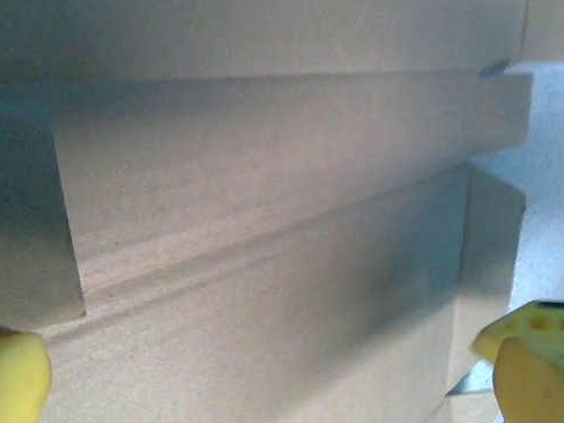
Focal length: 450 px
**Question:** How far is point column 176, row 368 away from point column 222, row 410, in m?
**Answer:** 0.031 meters.

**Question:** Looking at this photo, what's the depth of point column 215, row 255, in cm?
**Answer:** 14.2 centimeters.

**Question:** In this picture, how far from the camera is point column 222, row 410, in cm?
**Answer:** 15.8 centimeters.

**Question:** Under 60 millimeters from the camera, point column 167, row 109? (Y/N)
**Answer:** N.

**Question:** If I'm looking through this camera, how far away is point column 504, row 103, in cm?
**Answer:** 29.0 centimeters.

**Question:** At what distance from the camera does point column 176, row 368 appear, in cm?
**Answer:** 14.0 centimeters.

